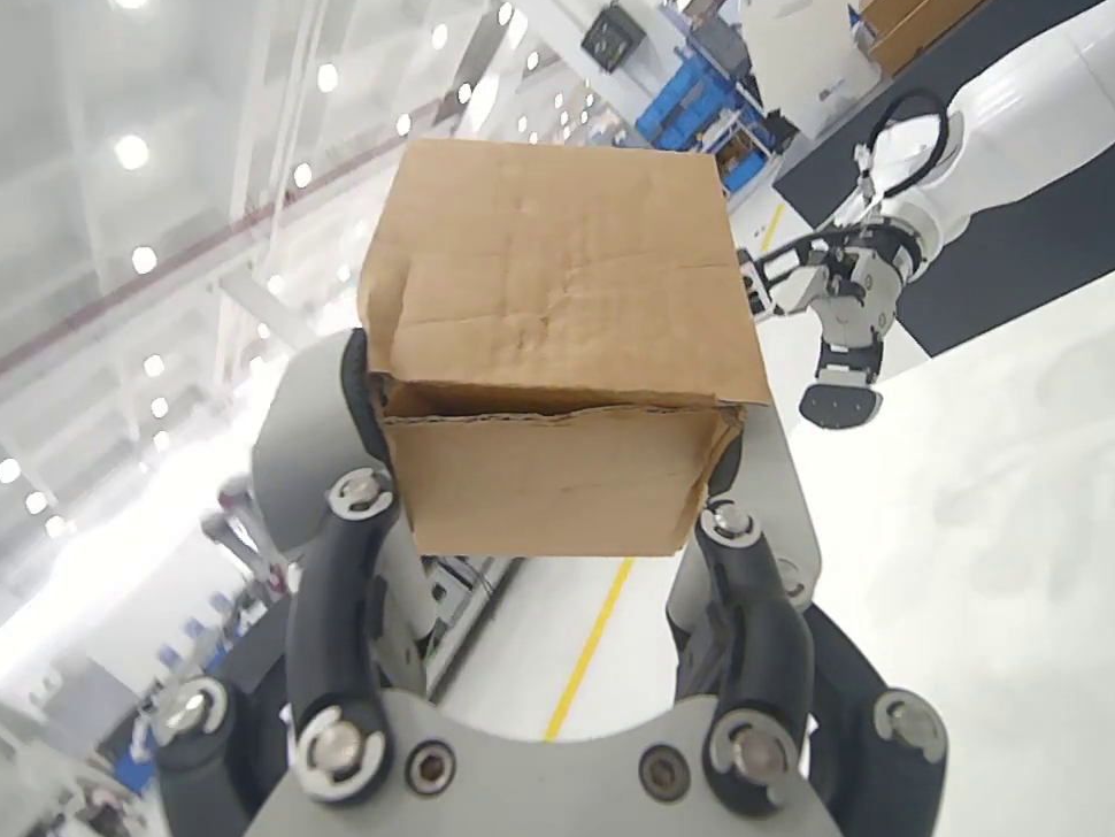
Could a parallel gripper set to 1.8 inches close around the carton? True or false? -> False.
